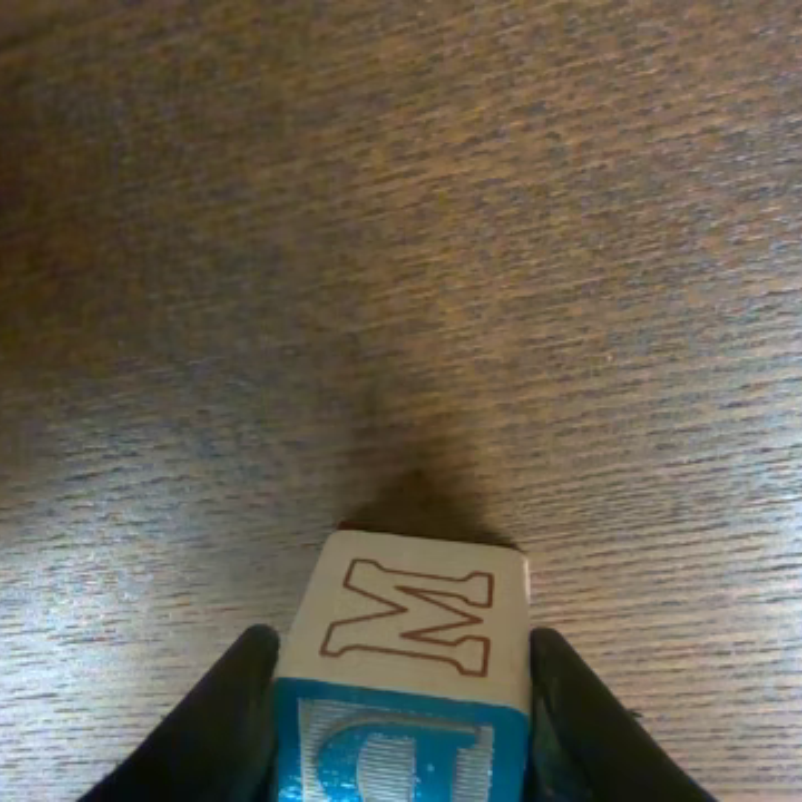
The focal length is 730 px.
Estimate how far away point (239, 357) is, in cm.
10.1
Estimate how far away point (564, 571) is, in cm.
10.6
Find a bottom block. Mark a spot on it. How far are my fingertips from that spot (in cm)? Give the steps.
Where the fingertips would meet: pixel (395, 664), depth ≈ 9.5 cm
Bottom block: pixel (375, 745), depth ≈ 7.8 cm
Forward = object depth - fingertip depth = 7.8 - 9.5 = -1.7 cm
Right of the fingertips ≈ -0.2 cm
Down from the fingertips ≈ 0.3 cm
Total distance = √(forward² + right² + down²) = √((-1.7)² + (-0.2)² + 0.3²) = 1.7 cm
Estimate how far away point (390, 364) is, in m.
0.10
